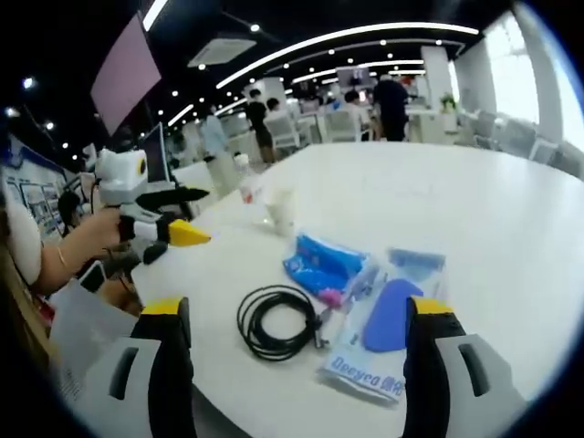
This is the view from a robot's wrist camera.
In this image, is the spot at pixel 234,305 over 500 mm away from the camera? Nope.
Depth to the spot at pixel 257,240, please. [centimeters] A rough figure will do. I'd say 43 cm.
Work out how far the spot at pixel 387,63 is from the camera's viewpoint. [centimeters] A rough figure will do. The camera is 386 cm from the spot at pixel 387,63.
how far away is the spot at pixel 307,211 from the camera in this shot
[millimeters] About 487 mm.
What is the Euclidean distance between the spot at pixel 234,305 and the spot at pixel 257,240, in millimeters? They're about 173 mm apart.
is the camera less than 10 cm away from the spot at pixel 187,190 Nope.
